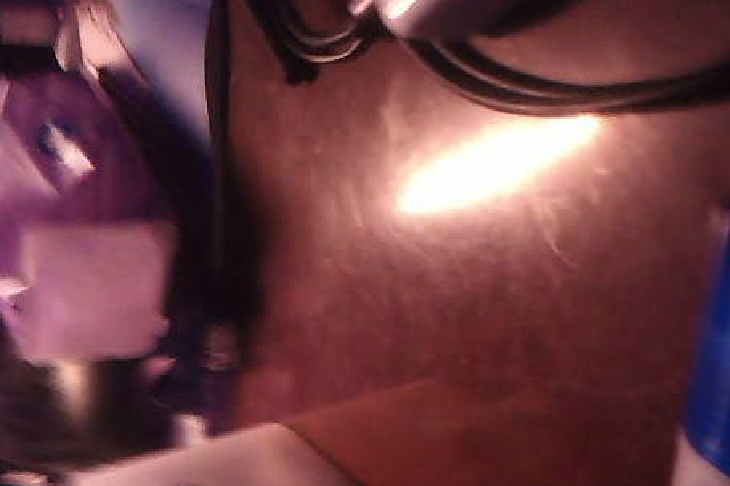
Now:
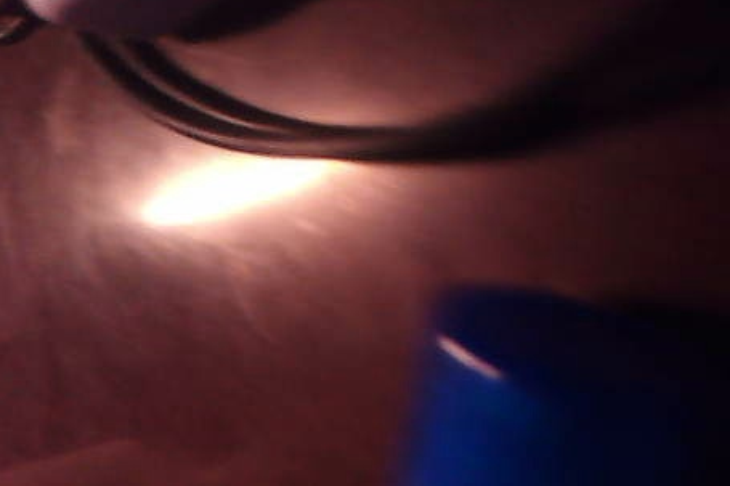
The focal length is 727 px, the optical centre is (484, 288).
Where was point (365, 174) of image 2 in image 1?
[647, 121]
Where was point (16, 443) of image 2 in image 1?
[369, 369]
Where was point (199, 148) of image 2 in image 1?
[511, 120]
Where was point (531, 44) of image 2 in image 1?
out of view
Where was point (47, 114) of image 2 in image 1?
[383, 111]
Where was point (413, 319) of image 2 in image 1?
[695, 236]
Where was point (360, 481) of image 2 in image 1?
[654, 373]
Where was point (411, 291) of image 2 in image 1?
[692, 212]
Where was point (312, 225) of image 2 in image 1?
[605, 169]
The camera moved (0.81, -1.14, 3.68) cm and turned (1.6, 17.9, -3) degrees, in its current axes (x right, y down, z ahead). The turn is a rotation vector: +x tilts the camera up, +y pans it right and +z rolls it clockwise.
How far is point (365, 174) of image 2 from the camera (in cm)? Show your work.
Same point in image 1: (647, 121)
Lens distortion: small
Corrected for the turn = (647, 121) rotated by (-1.6, -17.9, 3) degrees = (425, 148)
Parallax in x = 425 - 365 = 60 px
Pixels from centre = 425 - 484 = -59 px
Depth = (focal length * move right - pixels from centre * move ahead) / parallax = (727 * 0.81 - (-59) * 3.68) / 60 = (588.87 - (-217.12)) / 60 = 805.99 / 60 = 13.4 cm
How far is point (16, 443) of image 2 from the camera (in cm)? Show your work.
Same point in image 1: (369, 369)
Lens distortion: small
Corrected for the turn = (369, 369) rotated by (-1.6, -17.9, 3) degrees = (109, 386)
Parallax in x = 109 - 16 = 93 px
Pixels from centre = 109 - 484 = -375 px
Depth = (focal length * move right - pixels from centre * move ahead) / parallax = (727 * 0.81 - (-375) * 3.68) / 93 = (588.87 - (-1380)) / 93 = 1968.87 / 93 = 21.2 cm
